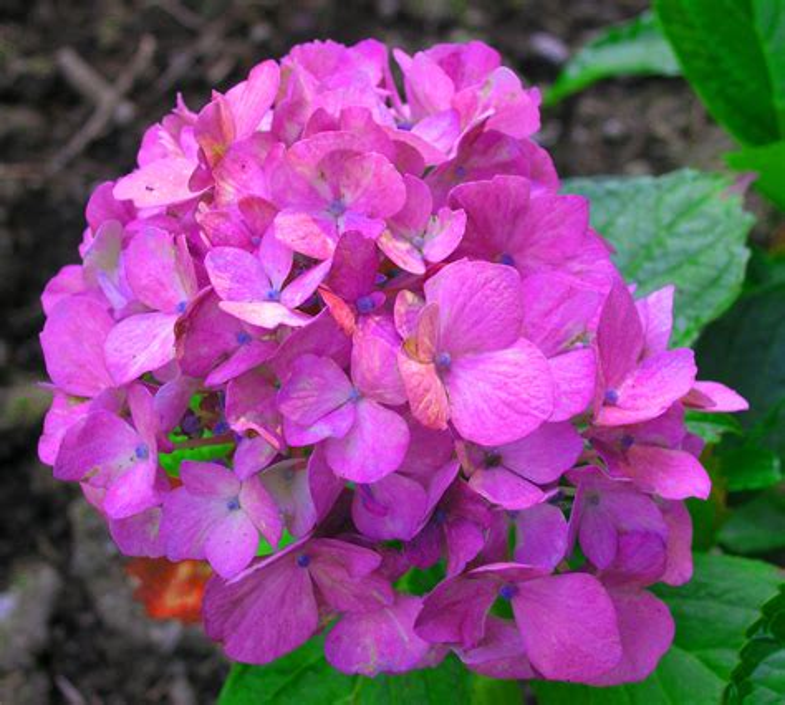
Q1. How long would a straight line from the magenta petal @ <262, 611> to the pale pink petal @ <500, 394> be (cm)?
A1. 7.4 centimeters

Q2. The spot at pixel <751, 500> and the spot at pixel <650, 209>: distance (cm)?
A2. 10.4 centimeters

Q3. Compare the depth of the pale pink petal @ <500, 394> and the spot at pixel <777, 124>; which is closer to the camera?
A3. The pale pink petal @ <500, 394>

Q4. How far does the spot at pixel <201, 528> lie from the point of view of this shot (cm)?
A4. 35.1 centimeters

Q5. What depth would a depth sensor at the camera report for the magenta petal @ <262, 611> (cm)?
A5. 35.5 centimeters

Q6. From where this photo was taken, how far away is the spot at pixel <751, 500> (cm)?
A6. 53.1 centimeters

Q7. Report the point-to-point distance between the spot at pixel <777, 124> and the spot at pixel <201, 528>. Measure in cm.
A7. 26.8 centimeters

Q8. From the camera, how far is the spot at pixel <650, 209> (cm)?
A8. 50.1 centimeters

